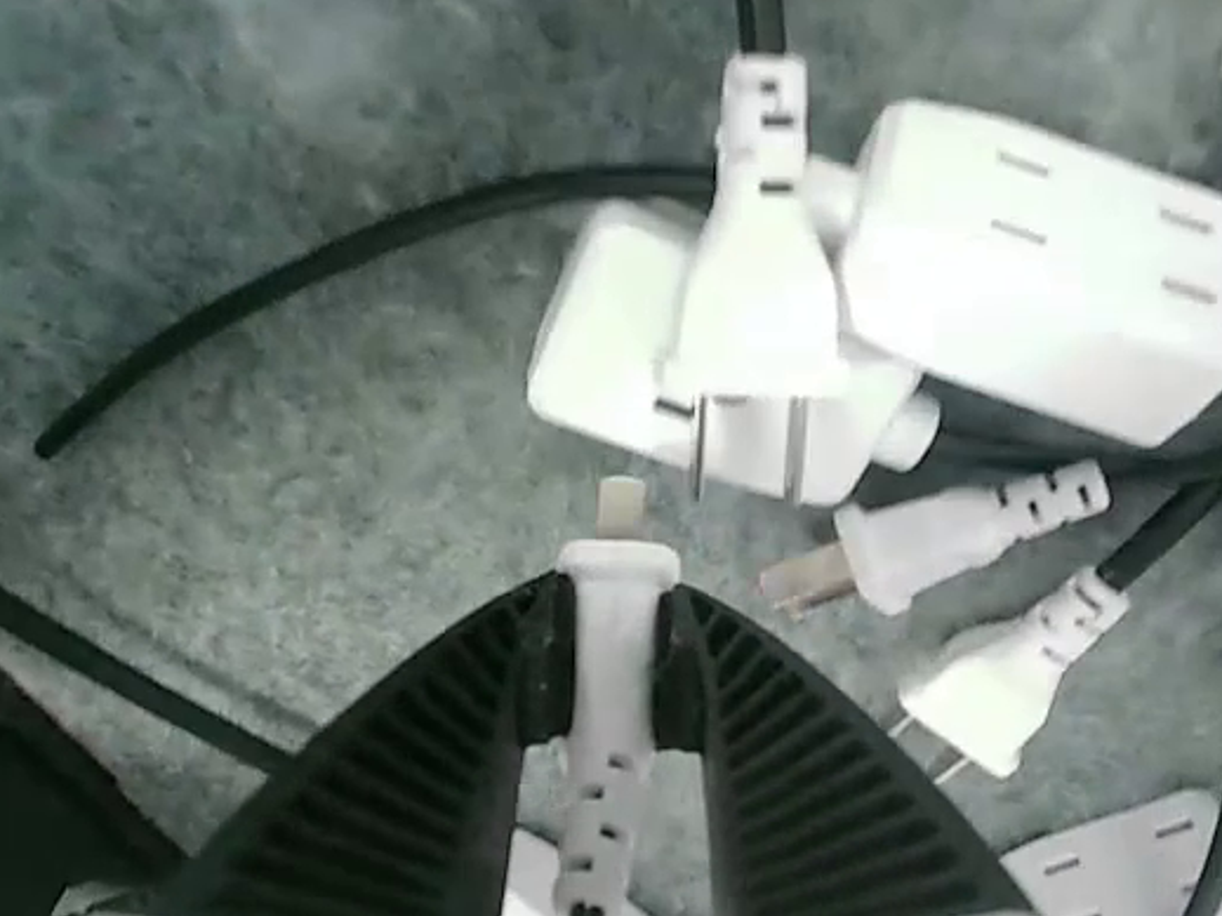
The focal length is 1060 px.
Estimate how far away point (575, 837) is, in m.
0.13
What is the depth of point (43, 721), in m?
0.21
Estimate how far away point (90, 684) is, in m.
0.20
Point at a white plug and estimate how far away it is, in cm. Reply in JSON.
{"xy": [983, 698], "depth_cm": 17.8}
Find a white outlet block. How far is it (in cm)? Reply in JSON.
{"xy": [1112, 879], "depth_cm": 19.6}
